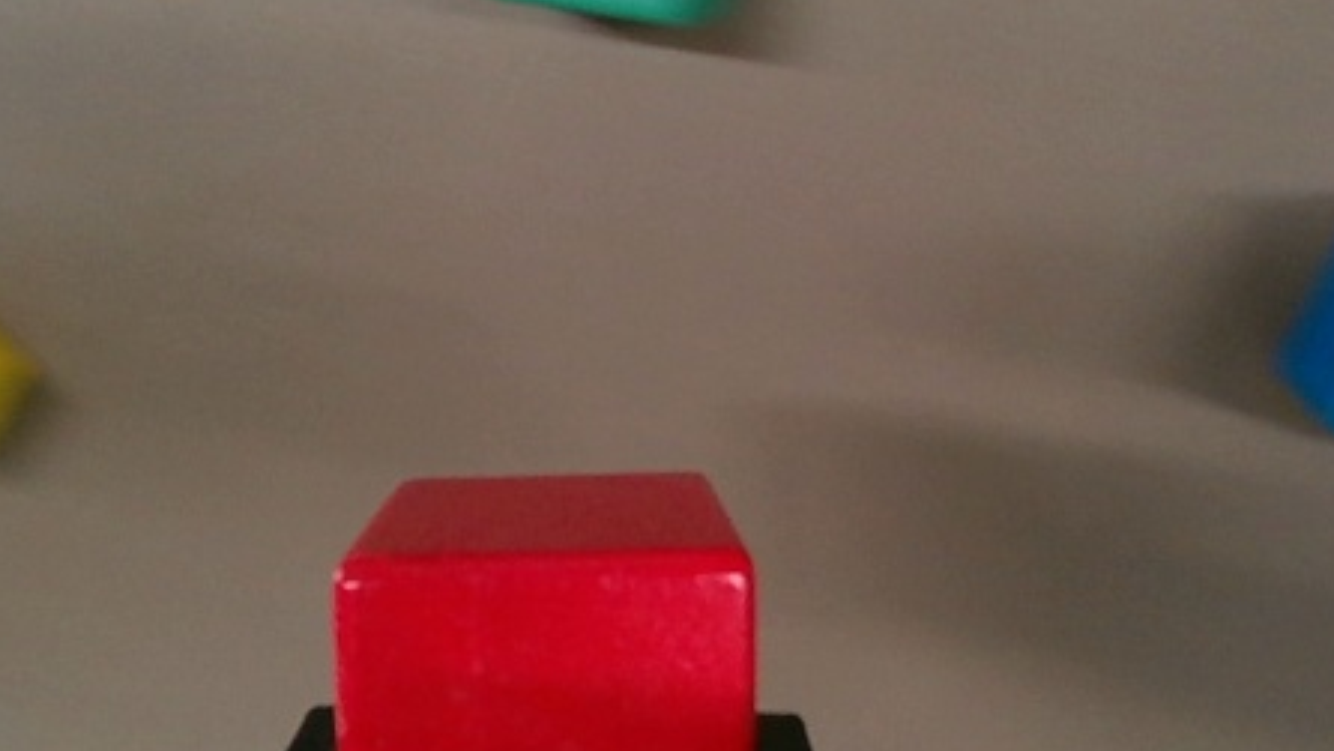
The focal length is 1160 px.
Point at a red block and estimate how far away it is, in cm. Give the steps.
Pixel: (545, 743)
Endpoints: (333, 715), (755, 715)
Apparent span = 755 - 333 = 422 px
True span: about 5.1 cm
Depth = focal length * true span / apparent span = 1160 * 5.1 / 422 = 14.0 cm
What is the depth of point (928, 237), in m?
0.309
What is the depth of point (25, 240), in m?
0.385
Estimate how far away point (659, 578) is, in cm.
13.9
